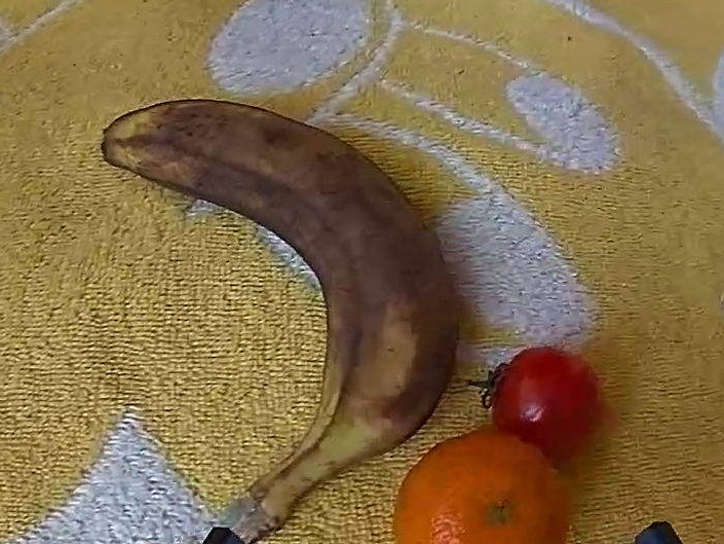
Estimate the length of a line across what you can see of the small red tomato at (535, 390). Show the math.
True size ≈ 2.9 cm
Endpoints: (496, 367), (595, 427)
Size in the image = sqrt((595 - 496)^2 + (427 - 367)^2) = 116 px
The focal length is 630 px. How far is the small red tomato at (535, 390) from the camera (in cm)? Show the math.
Depth = focal length * true size / size in the image = 630 * 2.9 / 116 = 15.8 cm
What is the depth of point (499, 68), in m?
0.209
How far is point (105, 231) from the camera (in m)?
0.156
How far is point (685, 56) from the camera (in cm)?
24.6
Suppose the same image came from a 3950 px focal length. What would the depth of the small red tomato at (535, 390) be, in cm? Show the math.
Depth = focal length * true size / size in the image = 3950 * 2.9 / 116 = 98.8 cm
